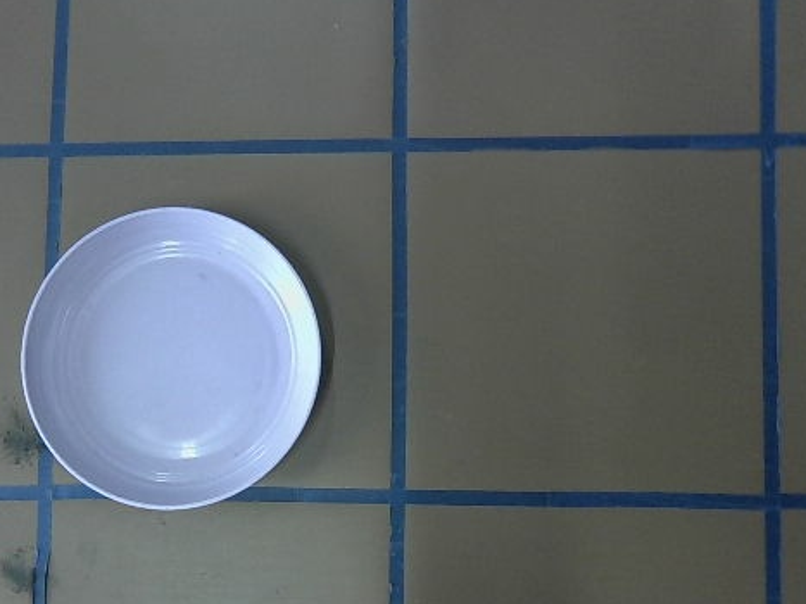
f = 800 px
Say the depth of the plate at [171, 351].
It's about 52.9 cm away.
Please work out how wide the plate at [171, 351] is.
Looks like 19.1 cm.
